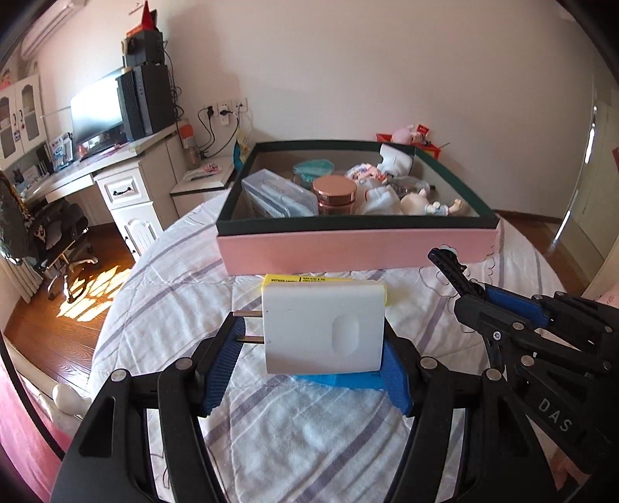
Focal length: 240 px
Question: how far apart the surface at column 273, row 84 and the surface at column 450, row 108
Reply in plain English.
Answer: Roughly 1.072 meters.

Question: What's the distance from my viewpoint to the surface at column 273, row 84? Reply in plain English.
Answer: 1.014 meters, roughly.

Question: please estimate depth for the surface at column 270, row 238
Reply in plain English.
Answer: I'd estimate 0.190 meters.

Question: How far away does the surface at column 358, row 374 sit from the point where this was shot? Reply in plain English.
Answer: That's 0.131 meters.

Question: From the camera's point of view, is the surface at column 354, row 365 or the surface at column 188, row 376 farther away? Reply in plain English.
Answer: The surface at column 354, row 365 is further.

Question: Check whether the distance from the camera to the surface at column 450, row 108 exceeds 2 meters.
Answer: no

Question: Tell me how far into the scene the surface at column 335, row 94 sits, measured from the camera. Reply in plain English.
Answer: I'd estimate 1.062 meters.

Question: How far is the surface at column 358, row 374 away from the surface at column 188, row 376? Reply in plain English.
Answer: Around 0.103 meters.

